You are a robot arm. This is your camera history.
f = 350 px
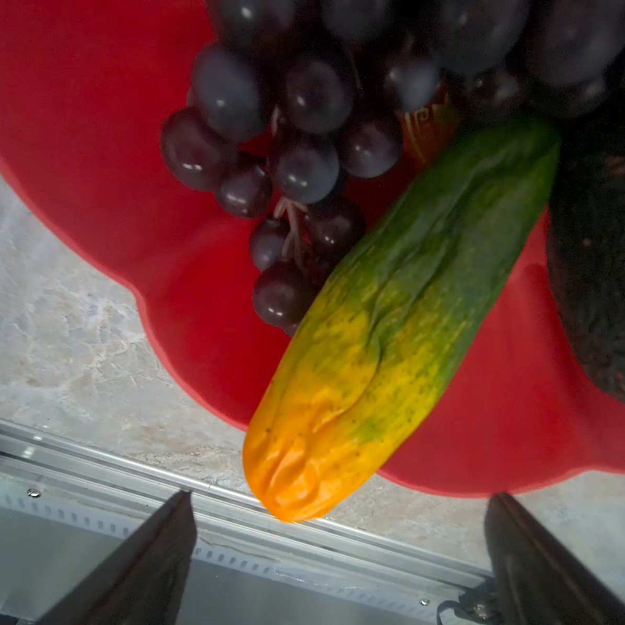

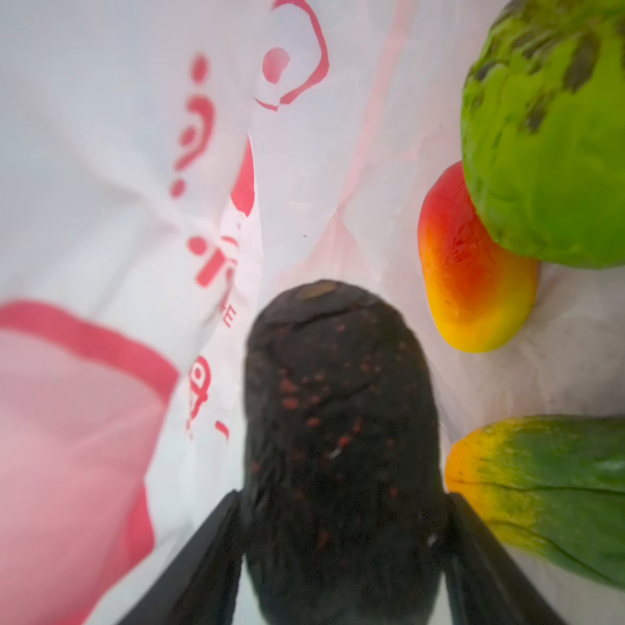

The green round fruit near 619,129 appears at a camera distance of 7 cm.
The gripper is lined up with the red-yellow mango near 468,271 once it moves 5 cm right and 4 cm up.
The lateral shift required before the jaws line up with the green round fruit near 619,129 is 5 cm right.
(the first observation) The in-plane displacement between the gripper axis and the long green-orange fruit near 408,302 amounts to 2 cm right and 5 cm up.
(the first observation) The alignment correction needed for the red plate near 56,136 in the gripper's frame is 7 cm left and 9 cm up.
